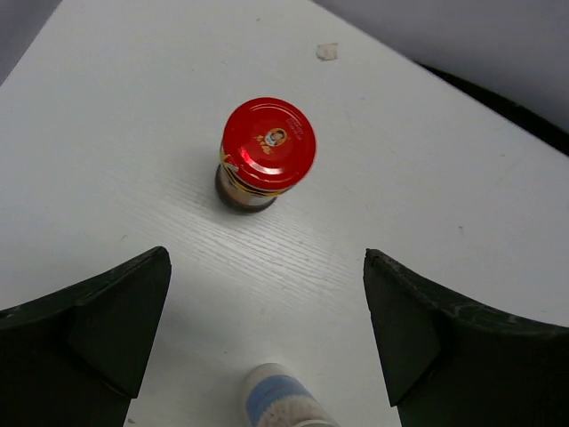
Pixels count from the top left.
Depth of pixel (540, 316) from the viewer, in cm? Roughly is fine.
43 cm
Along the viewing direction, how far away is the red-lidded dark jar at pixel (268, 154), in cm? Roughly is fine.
24 cm
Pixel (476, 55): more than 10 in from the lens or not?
yes
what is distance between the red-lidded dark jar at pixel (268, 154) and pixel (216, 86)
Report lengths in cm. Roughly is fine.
18 cm
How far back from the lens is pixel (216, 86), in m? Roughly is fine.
0.37 m
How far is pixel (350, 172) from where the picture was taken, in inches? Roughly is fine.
16 in
